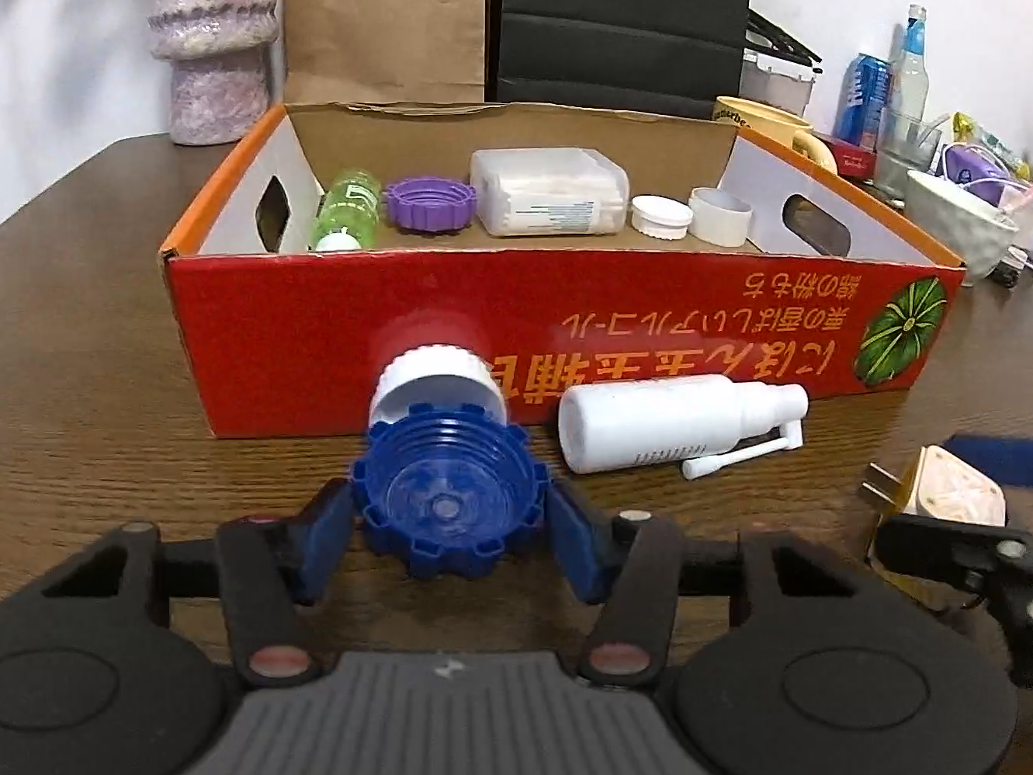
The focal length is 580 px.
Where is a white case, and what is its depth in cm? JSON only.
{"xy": [547, 192], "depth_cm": 31.9}
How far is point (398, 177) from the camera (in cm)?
36.7
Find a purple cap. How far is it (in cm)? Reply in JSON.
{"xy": [430, 203], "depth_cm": 32.2}
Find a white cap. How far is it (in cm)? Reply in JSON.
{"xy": [432, 376], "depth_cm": 16.4}
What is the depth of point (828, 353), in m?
0.201
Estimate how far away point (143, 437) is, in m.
0.189
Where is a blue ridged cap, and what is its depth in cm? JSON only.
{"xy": [447, 500], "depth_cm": 15.0}
